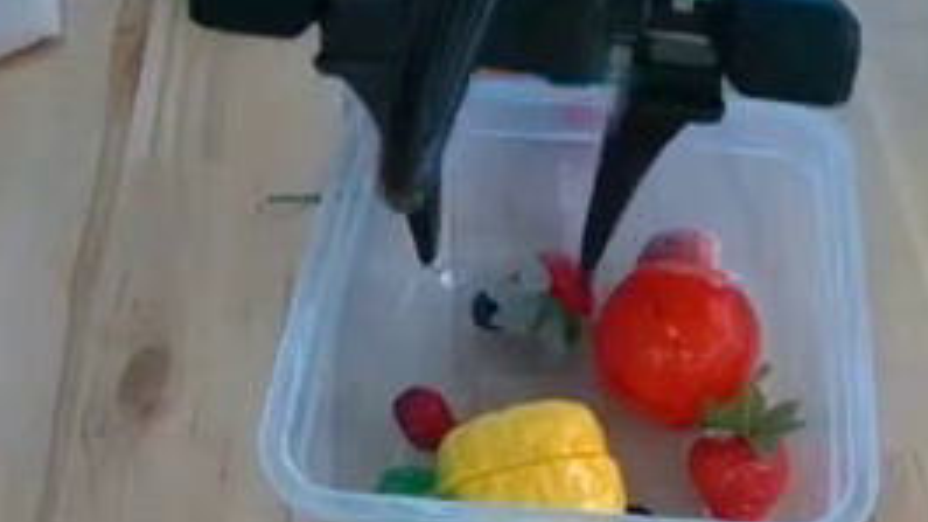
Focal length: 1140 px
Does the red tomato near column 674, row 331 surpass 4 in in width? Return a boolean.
False

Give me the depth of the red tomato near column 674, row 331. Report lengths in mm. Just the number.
365

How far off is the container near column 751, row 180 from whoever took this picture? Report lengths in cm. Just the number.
42.9

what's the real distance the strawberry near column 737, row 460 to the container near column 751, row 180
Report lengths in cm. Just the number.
12.3

